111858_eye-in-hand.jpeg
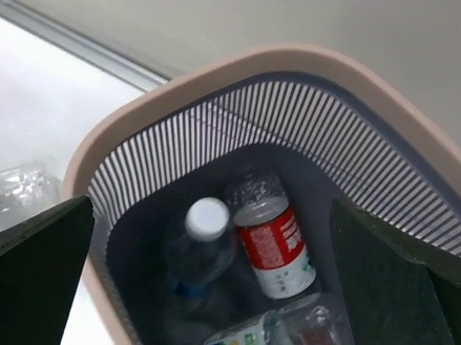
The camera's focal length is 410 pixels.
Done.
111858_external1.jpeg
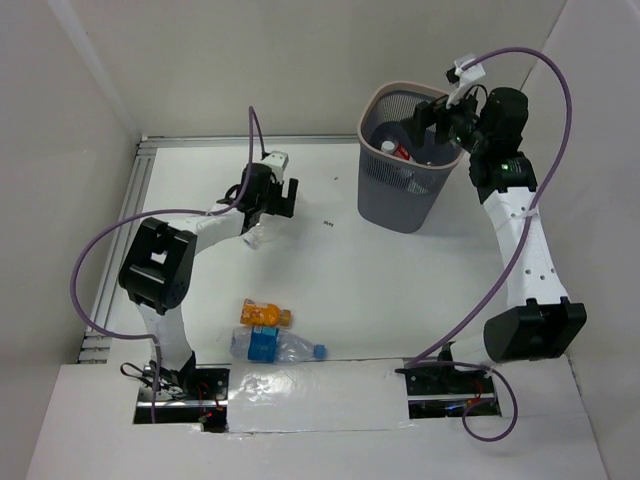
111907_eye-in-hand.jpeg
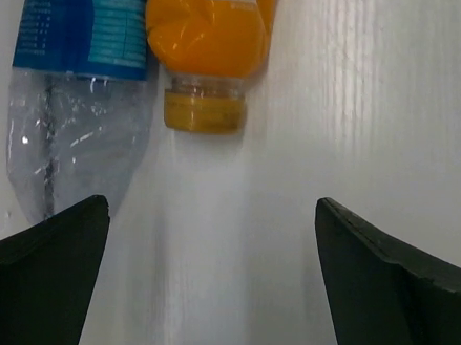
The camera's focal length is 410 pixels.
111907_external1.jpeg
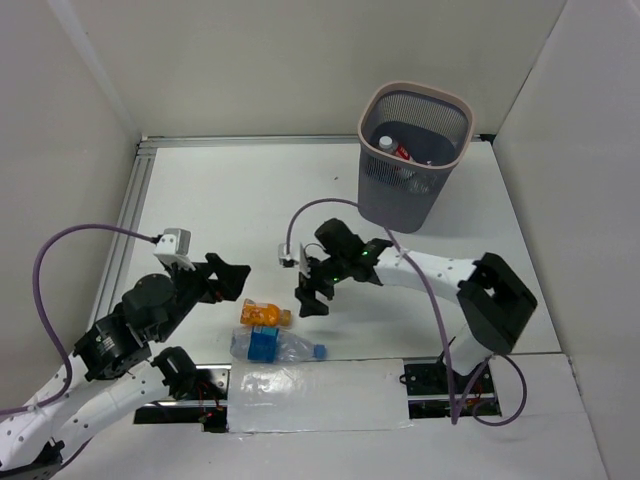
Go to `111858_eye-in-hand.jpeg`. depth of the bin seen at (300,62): 0.33 meters
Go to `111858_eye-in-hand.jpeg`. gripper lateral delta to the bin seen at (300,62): right 0.06 meters
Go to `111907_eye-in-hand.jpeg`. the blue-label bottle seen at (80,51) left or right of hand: left
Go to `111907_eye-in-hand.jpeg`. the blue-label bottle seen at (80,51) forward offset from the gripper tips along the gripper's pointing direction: 0.08 meters
